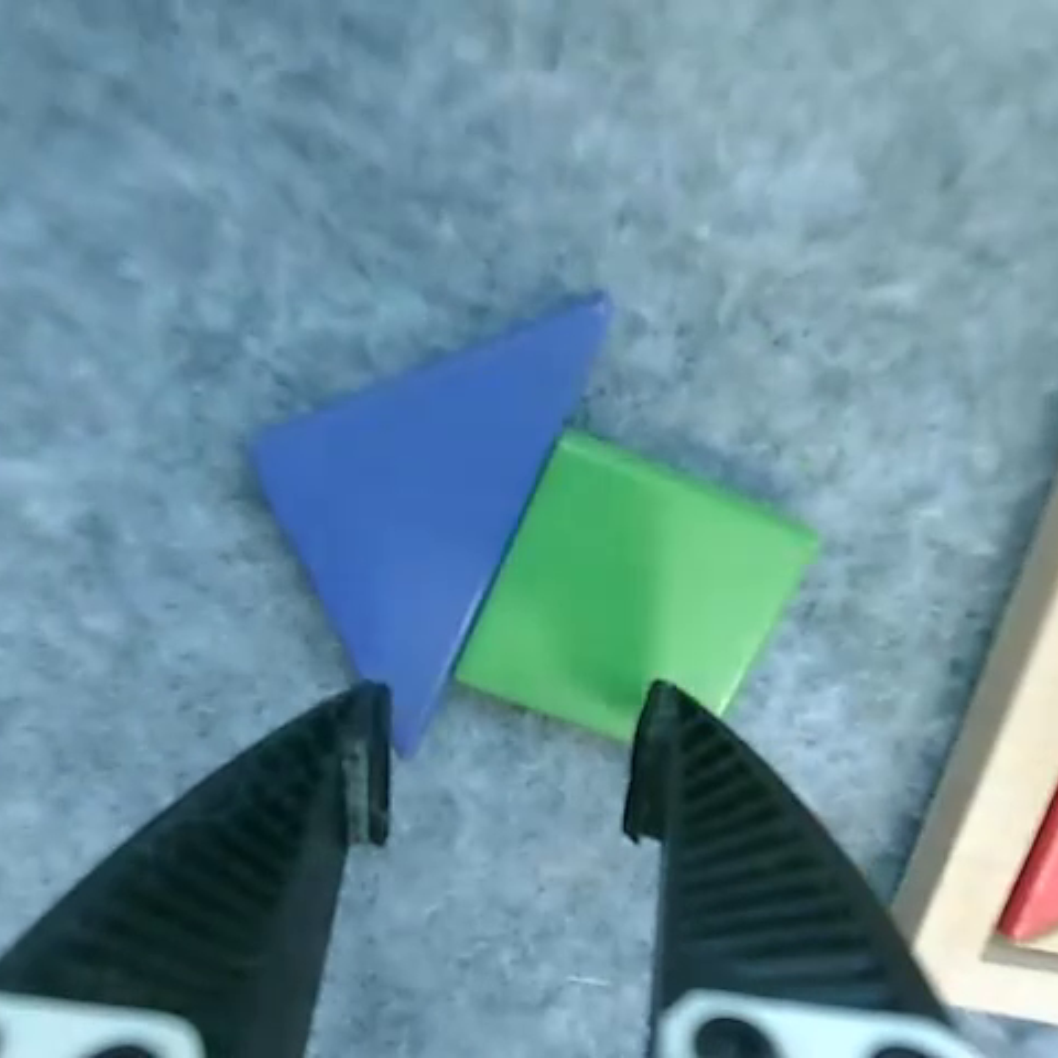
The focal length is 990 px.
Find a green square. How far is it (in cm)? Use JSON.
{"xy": [642, 574], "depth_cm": 12.2}
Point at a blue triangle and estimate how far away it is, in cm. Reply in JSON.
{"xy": [397, 486], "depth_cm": 12.1}
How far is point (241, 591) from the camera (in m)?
0.136
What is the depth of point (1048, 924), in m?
0.137
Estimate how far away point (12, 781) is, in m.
0.146
